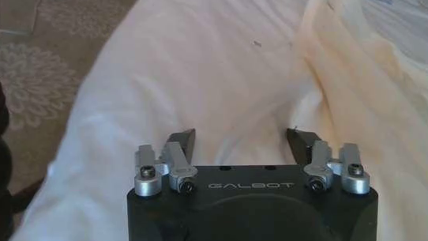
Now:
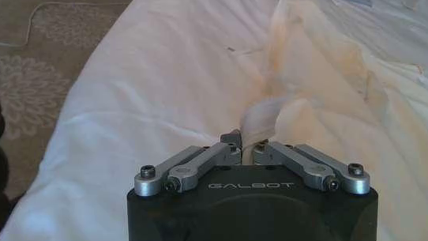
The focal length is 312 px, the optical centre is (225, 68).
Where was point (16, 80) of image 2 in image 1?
[21, 69]
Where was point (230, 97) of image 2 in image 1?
[261, 97]
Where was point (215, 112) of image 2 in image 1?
[247, 114]
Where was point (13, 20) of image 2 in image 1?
[19, 7]
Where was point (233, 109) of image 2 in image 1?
[265, 111]
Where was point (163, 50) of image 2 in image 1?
[186, 42]
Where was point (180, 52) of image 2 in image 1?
[204, 45]
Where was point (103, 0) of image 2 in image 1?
out of view
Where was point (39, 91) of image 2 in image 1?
[43, 81]
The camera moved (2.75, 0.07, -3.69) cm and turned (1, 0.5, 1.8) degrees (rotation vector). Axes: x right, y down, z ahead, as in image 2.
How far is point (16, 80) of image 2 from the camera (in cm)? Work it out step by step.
In image 1: (21, 69)
Lens distortion: small
Without the rotation = (21, 69) rotated by (-1, -0.5, -1.8) degrees = (17, 81)
Shift in x = 17 - 16 = 1 px, too small to triangulate
Estimated depth ≈ 108.1 cm
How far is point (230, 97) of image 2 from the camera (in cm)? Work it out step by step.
In image 1: (261, 97)
Lens distortion: small
Without the rotation = (261, 97) rotated by (-1, -0.5, -1.8) degrees = (259, 101)
Shift in x = 259 - 230 = 29 px
Pixels from centre = 259 - 225 = 34 px
Depth = (focal length · move right - pixels from centre · move ahead) / shift = (312 · 2.75 - 34 · (-3.69)) / 29 = (858 - (-125.46)) / 29 = 983.46 / 29 = 33.9 cm
